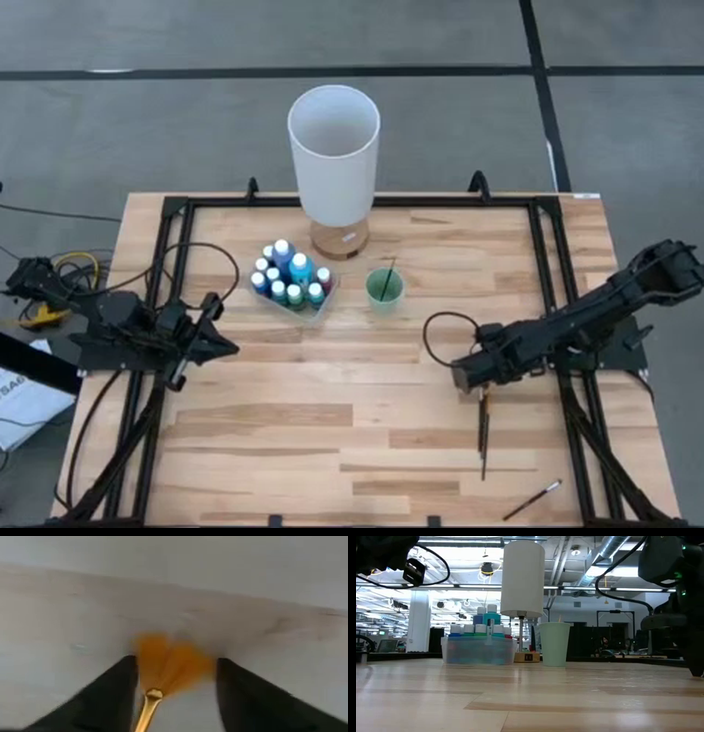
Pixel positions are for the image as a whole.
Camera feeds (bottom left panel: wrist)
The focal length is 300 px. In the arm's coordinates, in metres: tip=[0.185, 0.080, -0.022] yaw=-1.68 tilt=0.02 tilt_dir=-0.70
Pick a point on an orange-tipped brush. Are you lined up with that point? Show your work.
Orange-tipped brush: pixel (159, 677)
Spot straight below the gripper: (177, 669)
Offset right in the image: about -0.007 m
Offset up in the image: about -0.003 m
Image right, in the arm's axes = (cos(yaw), sin(yaw)) = (cos(-1.68), sin(-1.68)) = (-0.109, -0.994)
Image up, in the arm's axes = (-sin(yaw), cos(yaw)) = (0.994, -0.109)
Move = offset right * image right + offset up * image up = -0.007 * (-0.109, -0.994) + (-0.003) * (0.994, -0.109) = (-0.002, 0.007) m
Target = tip + move = (0.185, 0.080) + (-0.002, 0.007) = (0.183, 0.087) m
Length of the move = sqrt((-0.002)^2 + 0.007^2) = 0.007 m
Lined up (within 0.02 m)? 0.007 < 0.02, so yes
